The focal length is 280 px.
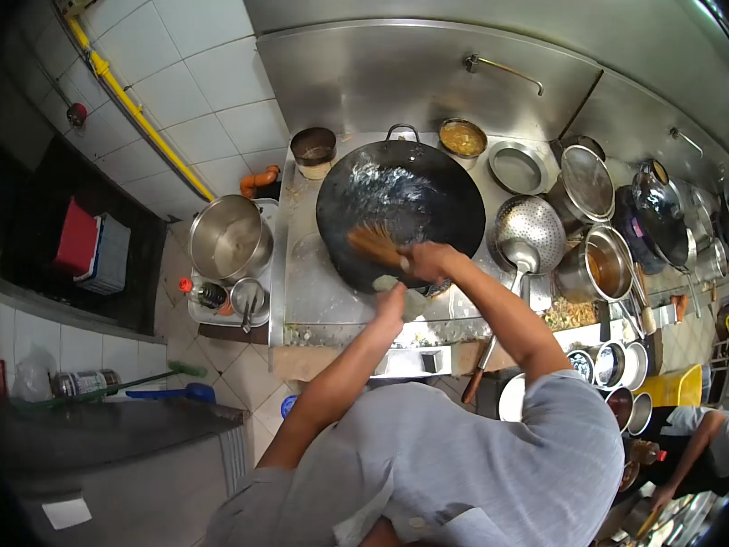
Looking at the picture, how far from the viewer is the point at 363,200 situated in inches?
31.30

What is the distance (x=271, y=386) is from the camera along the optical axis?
1.412 metres

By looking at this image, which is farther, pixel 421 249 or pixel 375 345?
pixel 421 249

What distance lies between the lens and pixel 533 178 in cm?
89.1

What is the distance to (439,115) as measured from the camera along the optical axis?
99.5 centimetres

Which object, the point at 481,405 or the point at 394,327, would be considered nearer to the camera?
the point at 394,327

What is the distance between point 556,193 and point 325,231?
74.8 centimetres

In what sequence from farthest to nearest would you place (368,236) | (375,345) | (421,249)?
1. (368,236)
2. (421,249)
3. (375,345)

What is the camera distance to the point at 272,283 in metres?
0.824

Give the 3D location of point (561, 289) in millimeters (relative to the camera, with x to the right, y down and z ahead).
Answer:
(651, 61, 762)

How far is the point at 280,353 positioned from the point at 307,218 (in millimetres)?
436

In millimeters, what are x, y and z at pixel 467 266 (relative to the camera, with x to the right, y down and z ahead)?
(181, -12, 470)

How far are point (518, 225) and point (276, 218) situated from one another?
791 millimetres

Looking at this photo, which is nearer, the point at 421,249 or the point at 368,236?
the point at 421,249

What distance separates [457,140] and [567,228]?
1.576 feet

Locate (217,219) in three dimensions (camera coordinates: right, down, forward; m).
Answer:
(-0.491, -0.175, 0.831)

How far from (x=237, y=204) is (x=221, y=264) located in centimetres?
23.1

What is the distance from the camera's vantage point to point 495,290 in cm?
42.4

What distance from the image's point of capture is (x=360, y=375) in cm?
46.5

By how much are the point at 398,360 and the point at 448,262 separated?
365 millimetres

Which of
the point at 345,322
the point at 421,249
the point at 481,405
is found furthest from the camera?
the point at 481,405

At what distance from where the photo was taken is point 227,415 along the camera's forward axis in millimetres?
1297

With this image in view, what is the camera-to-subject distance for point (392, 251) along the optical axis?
0.652 meters
